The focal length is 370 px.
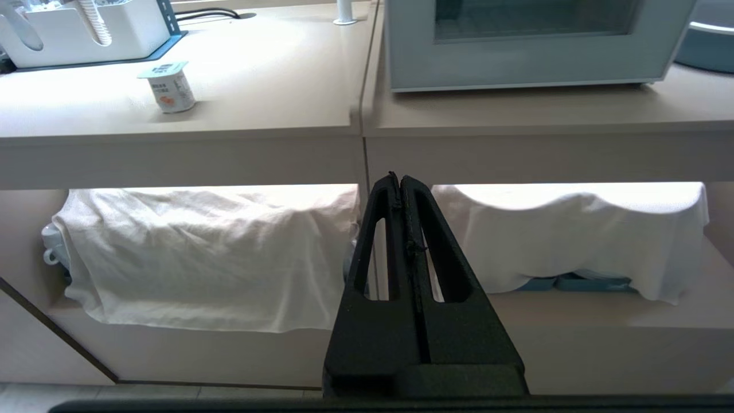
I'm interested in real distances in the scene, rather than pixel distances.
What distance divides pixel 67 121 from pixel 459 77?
59.3cm

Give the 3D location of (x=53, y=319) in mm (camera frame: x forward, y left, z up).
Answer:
(924, 791, -282)

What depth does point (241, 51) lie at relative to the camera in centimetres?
75.9

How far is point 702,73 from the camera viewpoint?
551 mm

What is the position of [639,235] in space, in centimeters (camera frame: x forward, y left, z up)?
(71.9, -52.8, -5.5)

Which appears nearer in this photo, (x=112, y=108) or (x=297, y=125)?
(x=297, y=125)

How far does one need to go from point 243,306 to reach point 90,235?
401 mm

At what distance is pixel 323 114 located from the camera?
0.525 metres

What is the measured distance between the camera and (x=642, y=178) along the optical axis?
529mm

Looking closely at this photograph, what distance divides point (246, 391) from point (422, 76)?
104.0 cm

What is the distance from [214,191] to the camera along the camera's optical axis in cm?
87.8

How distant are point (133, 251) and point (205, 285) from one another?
19.0cm

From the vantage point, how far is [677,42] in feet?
1.551

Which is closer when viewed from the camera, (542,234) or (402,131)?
(402,131)

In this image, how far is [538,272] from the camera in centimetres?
81.3

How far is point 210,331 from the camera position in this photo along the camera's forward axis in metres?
0.874

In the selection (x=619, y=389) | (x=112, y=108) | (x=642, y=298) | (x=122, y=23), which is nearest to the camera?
(x=112, y=108)

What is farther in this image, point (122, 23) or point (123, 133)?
point (122, 23)

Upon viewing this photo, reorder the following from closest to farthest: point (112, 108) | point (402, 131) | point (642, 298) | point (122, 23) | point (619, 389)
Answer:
point (402, 131)
point (112, 108)
point (122, 23)
point (642, 298)
point (619, 389)

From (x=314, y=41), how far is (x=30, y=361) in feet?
3.901

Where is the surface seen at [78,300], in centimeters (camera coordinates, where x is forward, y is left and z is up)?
(91.0, 71.5, -23.1)

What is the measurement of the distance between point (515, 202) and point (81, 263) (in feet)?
3.313

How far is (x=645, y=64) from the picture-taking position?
49.5 cm
